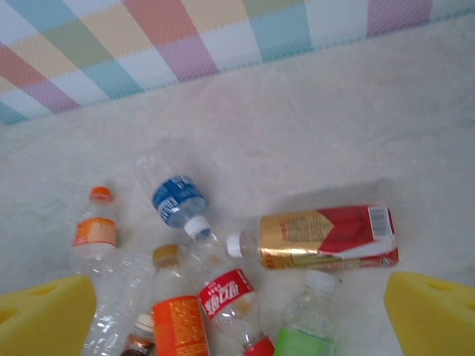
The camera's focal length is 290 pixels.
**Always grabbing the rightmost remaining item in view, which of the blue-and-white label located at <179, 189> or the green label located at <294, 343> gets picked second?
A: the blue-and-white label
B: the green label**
A

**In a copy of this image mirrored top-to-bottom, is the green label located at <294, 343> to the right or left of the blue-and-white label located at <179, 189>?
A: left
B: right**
B

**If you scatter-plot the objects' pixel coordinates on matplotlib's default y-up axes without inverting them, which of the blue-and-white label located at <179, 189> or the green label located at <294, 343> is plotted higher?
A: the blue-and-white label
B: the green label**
B

